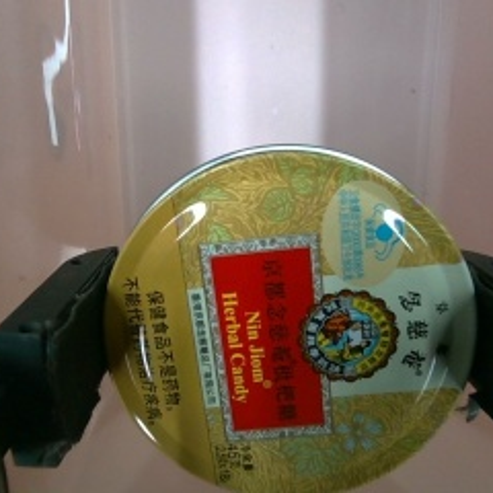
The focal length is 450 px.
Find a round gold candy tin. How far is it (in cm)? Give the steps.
Pixel: (290, 325)
Edge pixels: (107, 318), (473, 318)
Size in pixels = 473 − 107 = 366 px
Physical size ≈ 6.0 cm
Distance = focal length × physical size ÷ size in pixels = 450 × 6.0 ÷ 366 = 7.4 cm
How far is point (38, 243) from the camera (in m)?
0.216
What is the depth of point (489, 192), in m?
0.207
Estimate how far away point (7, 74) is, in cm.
19.9
